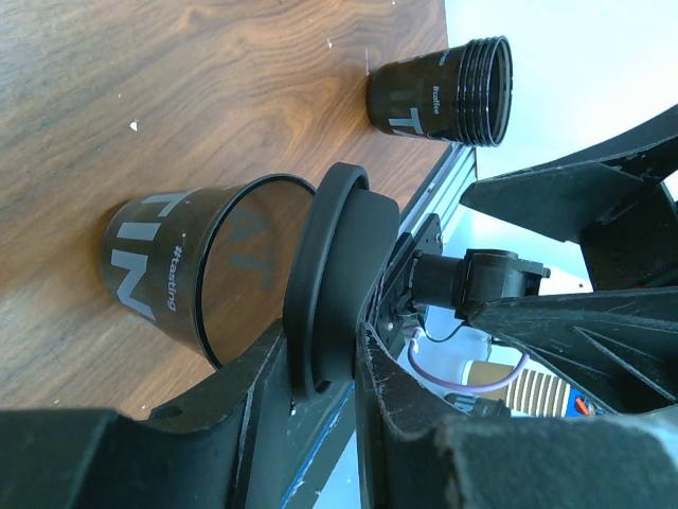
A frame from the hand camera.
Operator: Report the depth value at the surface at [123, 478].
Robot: 3.8cm
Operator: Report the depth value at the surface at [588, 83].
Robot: 55.7cm
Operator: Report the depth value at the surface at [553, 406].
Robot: 72.3cm
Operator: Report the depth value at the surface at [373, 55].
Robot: 39.2cm
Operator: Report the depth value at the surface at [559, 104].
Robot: 59.0cm
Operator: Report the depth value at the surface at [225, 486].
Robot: 6.1cm
